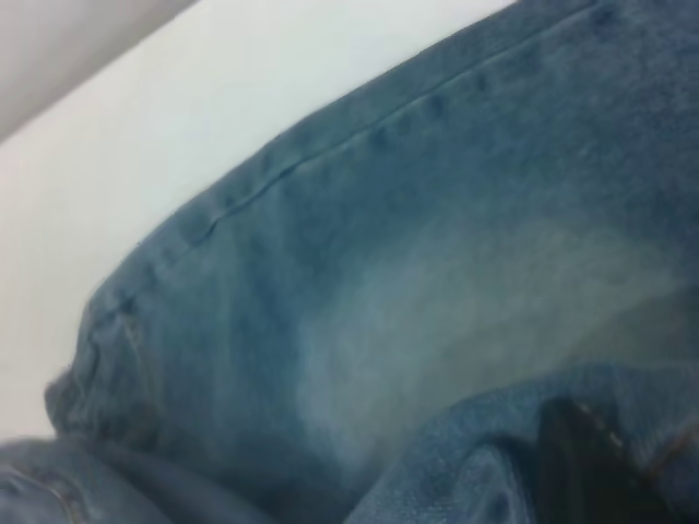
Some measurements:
Checking: how far is the spot at (590, 492) from my camera right now? -> Around 91 millimeters.
